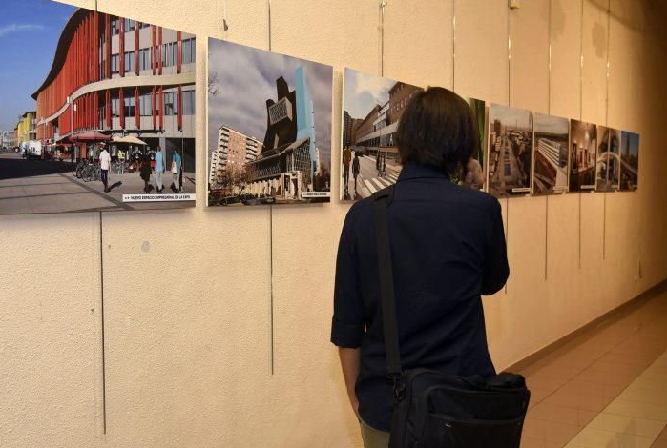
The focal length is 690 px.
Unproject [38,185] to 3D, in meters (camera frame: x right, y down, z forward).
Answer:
(-0.98, -0.13, 2.26)

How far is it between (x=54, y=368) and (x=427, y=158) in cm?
149

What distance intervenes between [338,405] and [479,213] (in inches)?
91.3

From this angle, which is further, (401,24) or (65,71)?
(401,24)

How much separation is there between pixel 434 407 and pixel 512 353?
4.62m

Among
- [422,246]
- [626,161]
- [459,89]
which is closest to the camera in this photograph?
[422,246]

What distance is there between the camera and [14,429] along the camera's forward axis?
2.25 m

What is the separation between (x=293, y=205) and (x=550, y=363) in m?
4.05

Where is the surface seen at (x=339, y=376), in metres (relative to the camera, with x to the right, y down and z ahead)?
(0.03, 0.84, 3.82)

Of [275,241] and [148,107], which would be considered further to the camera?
[275,241]

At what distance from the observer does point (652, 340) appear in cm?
749

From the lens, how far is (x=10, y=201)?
85.7 inches

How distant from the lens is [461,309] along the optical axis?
180cm

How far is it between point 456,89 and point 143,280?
10.3 feet

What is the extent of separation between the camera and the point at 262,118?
10.4 feet

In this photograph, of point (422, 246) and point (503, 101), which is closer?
point (422, 246)

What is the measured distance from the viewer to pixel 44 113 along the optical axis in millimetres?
2295

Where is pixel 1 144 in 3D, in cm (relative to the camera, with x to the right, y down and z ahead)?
(-106, -25, 217)

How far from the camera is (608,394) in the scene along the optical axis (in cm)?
558

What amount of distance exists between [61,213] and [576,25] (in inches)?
253

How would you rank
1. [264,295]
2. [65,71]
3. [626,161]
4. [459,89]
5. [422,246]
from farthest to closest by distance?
1. [626,161]
2. [459,89]
3. [264,295]
4. [65,71]
5. [422,246]

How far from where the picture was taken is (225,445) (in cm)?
309

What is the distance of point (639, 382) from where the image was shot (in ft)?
19.4
